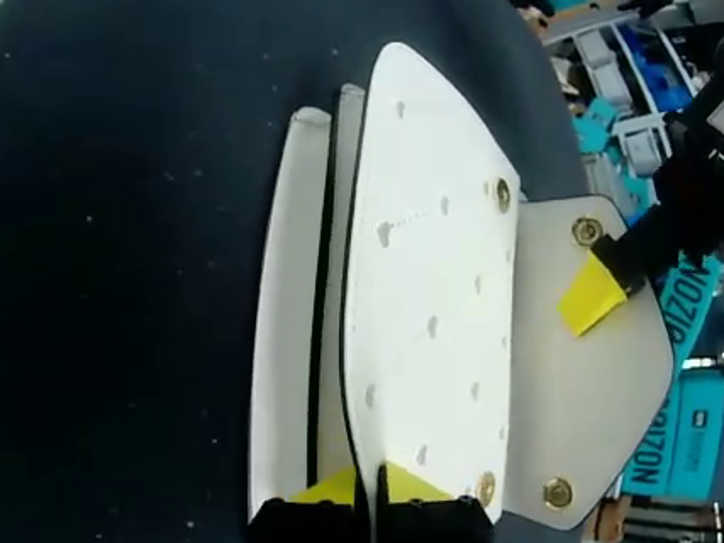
Check if the surface at (304,70) is closer to camera than the surface at (421,162). Yes or no?
=> no
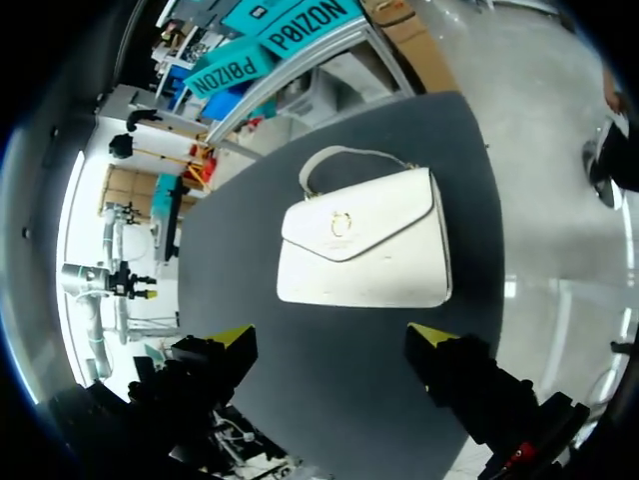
Check if the surface at (337,414) is closer to camera than the surface at (448,200). Yes or no?
=> no
